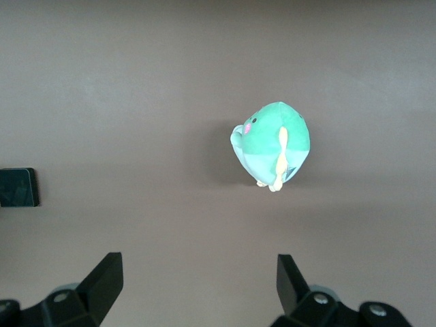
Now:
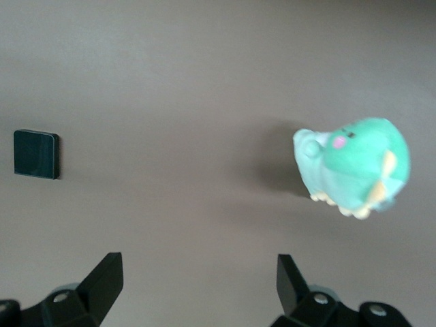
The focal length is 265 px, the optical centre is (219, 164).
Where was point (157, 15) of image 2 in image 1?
[96, 54]
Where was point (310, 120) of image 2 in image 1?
[243, 116]
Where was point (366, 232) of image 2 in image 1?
[321, 209]
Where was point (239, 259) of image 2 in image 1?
[209, 253]
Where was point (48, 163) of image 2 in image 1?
[27, 193]
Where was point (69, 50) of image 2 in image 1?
[30, 96]
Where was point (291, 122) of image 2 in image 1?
[228, 121]
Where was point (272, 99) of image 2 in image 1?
[205, 104]
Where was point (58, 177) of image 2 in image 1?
[39, 204]
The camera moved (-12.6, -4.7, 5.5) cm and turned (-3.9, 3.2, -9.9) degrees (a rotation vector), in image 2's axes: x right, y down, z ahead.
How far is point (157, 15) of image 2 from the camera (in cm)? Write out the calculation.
Match in image 1: (96, 54)
Lens distortion: small
With the camera's turn undone = (96, 54) rotated by (3.9, -3.2, 9.9) degrees = (97, 7)
Disparity in x = 97 - 157 = -60 px
Pixels from centre = 97 - 219 = -122 px
Depth = (focal length · move right - pixels from centre · move ahead) / disparity = (265 · (-12.6) - (-122) · 5.5) / (-60) = (-3339 - (-671)) / (-60) = -2668 / (-60) = 44.5 cm
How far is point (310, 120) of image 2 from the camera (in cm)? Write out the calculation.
Match in image 1: (243, 116)
Lens distortion: small
With the camera's turn undone = (243, 116) rotated by (3.9, -3.2, 9.9) degrees = (238, 101)
Disparity in x = 238 - 310 = -72 px
Pixels from centre = 238 - 219 = 19 px
Depth = (focal length · move right - pixels from centre · move ahead) / disparity = (265 · (-12.6) - 19 · 5.5) / (-72) = (-3339 - 104.5) / (-72) = -3443.5 / (-72) = 47.8 cm
